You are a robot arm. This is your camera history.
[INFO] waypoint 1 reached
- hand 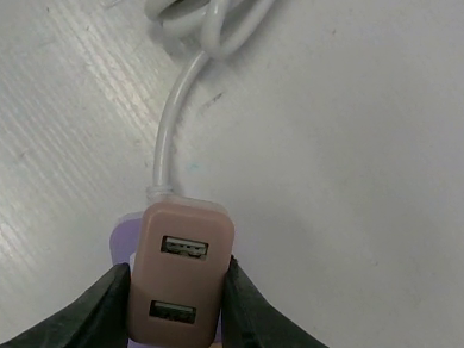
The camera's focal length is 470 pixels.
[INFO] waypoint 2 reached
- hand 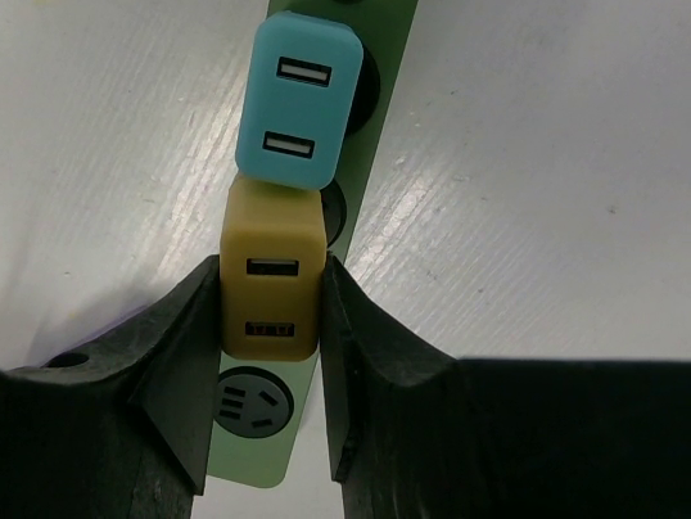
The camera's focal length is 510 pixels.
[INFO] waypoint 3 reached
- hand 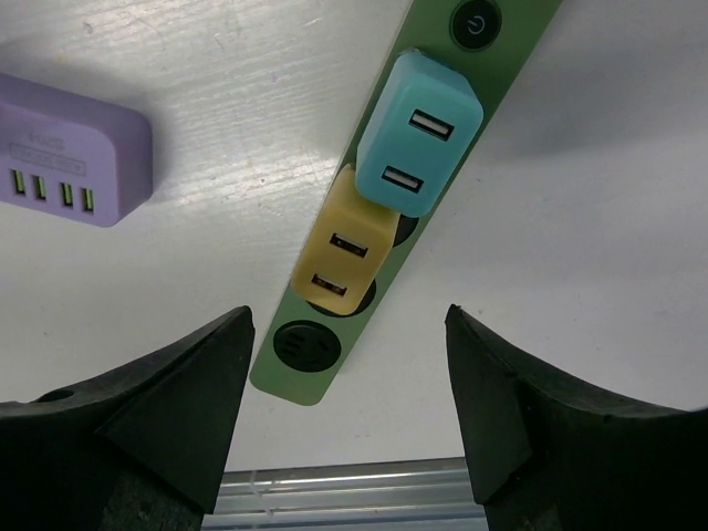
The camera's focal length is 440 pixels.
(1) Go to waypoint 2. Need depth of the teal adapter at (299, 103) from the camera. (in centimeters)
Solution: Roughly 12.2 cm
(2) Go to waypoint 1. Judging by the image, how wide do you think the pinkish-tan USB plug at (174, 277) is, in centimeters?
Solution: Roughly 2.5 cm
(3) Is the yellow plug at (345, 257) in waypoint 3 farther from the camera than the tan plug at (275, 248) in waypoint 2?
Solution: Yes
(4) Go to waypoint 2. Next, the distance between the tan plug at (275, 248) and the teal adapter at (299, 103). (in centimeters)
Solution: Roughly 3.6 cm
